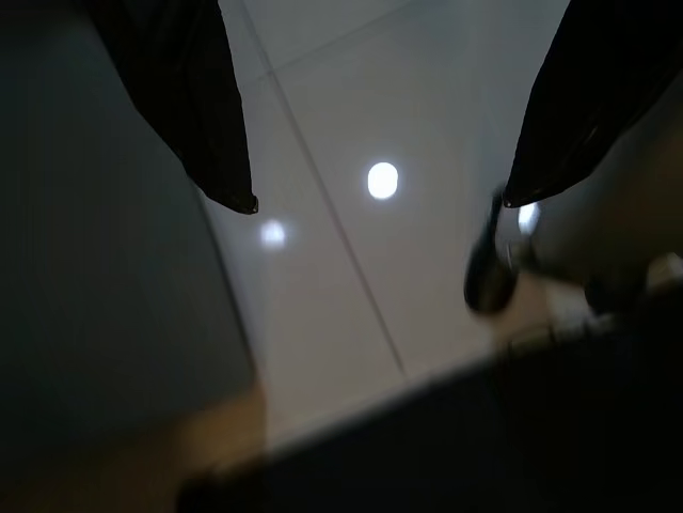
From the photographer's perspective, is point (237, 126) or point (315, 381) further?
point (315, 381)

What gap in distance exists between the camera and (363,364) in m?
0.67

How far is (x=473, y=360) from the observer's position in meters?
0.64

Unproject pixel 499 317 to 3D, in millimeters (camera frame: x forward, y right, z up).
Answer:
(644, 238, -86)

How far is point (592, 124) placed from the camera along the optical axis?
0.08 meters

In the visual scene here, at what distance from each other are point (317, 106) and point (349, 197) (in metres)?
0.17

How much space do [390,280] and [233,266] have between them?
263 millimetres

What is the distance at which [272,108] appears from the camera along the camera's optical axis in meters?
0.75

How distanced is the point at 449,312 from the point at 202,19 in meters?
0.63

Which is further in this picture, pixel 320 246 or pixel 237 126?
pixel 320 246

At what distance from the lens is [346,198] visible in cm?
70.9

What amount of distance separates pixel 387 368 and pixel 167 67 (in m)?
0.64

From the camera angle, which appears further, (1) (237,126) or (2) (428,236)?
(2) (428,236)

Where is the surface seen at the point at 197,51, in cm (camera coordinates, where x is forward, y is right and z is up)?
(7.0, -2.4, 3.4)

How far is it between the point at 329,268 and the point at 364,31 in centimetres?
41.7

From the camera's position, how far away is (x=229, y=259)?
0.72 metres

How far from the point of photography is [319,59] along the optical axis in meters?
0.74

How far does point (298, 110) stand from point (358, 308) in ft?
1.16

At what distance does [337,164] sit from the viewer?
0.71m

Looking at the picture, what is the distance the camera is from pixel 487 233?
25.95 inches

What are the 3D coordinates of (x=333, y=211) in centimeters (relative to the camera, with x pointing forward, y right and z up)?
(70.9, -1.6, 8.4)
